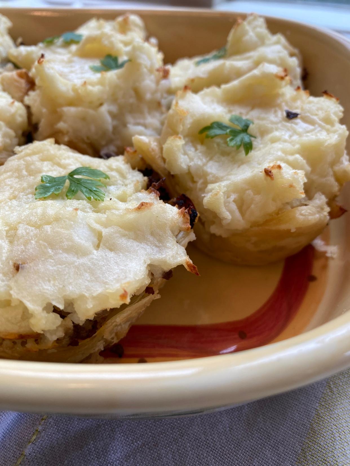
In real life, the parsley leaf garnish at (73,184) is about 26 millimetres long.
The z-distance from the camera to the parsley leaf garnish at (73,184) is 208 millimetres.
